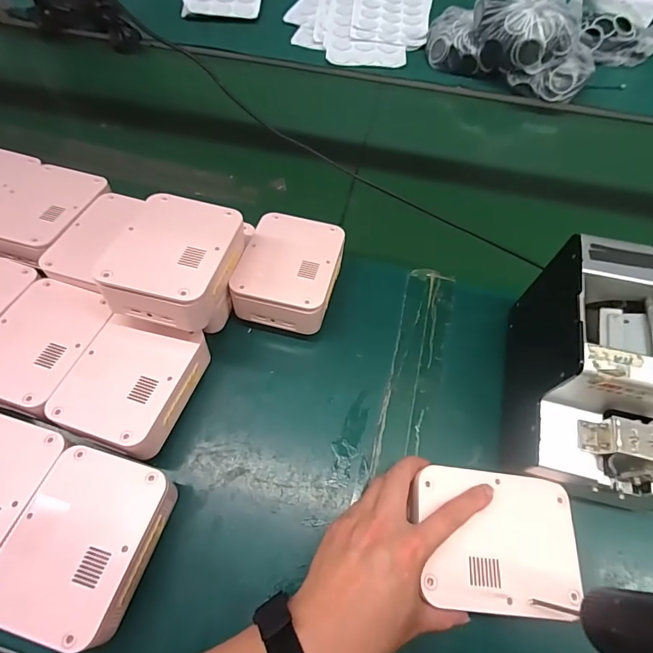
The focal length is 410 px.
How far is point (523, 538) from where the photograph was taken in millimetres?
321

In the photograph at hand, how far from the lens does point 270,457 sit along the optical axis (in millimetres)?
397

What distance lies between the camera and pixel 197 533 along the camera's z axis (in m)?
0.36

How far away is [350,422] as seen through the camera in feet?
1.35

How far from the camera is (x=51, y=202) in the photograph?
0.46 m

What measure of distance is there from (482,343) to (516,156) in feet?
1.68

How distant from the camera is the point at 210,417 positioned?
16.29 inches

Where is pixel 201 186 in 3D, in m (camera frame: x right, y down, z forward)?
(-0.173, -0.194, 0.570)

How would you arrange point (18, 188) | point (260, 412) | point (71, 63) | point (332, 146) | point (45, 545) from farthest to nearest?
point (71, 63)
point (332, 146)
point (18, 188)
point (260, 412)
point (45, 545)

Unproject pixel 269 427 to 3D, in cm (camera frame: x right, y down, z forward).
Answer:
(-5.7, 10.1, 41.0)

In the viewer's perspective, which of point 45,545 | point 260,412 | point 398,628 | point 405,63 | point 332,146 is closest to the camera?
point 398,628

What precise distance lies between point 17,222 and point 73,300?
11.2 cm

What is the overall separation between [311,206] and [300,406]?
0.941ft

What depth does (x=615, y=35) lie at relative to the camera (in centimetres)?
70.6

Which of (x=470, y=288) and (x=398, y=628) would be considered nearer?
(x=398, y=628)

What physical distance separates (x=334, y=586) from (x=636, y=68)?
3.109ft

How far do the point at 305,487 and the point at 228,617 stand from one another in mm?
118

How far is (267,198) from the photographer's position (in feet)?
1.86

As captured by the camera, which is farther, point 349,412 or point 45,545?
point 349,412

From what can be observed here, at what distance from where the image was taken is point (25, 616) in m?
0.29

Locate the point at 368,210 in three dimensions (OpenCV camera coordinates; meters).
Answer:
(0.057, -0.156, 0.552)

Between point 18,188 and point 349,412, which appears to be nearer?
point 349,412

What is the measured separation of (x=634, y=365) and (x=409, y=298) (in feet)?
0.76
